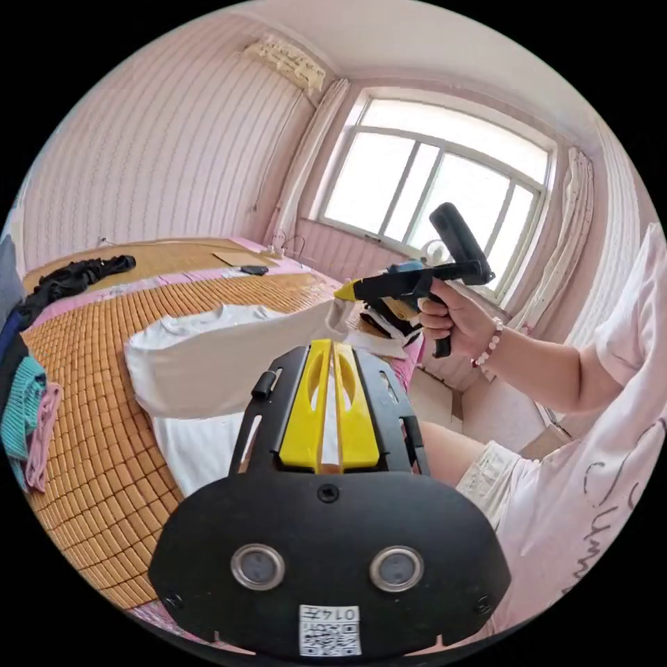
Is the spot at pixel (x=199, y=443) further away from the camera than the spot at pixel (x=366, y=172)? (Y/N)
N
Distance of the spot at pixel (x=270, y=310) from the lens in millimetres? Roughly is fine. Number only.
736
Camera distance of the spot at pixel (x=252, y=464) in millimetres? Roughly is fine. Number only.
55
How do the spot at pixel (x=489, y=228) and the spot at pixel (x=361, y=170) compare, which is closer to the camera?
spot at pixel (x=489, y=228)
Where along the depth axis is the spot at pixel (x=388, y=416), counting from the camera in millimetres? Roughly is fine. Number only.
75
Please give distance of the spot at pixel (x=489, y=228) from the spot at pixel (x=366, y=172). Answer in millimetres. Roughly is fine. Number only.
1398
